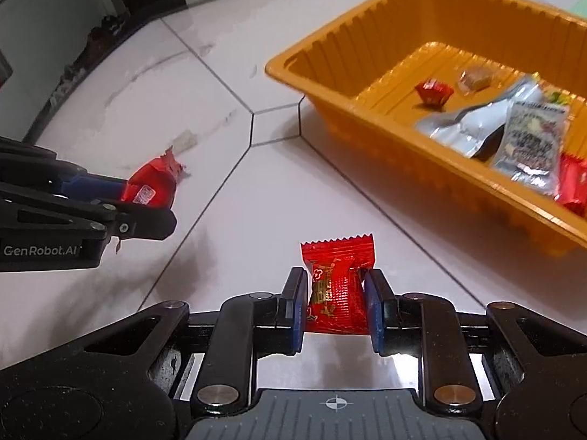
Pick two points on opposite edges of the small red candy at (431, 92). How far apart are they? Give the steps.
Real size ~ 2.7 cm
Edges: (417, 85), (447, 100)
Size in pixels = sqrt((447 - 417)**2 + (100 - 85)**2) = 34 px
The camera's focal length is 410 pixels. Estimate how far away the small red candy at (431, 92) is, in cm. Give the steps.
Distance from the camera = focal length * real size / size in pixels = 410 * 2.7 / 34 = 32.6 cm
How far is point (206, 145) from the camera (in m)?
0.355
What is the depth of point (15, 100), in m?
1.686
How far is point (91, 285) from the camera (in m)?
0.275
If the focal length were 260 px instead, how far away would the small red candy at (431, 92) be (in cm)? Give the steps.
Distance from the camera = focal length * real size / size in pixels = 260 * 2.7 / 34 = 20.6 cm
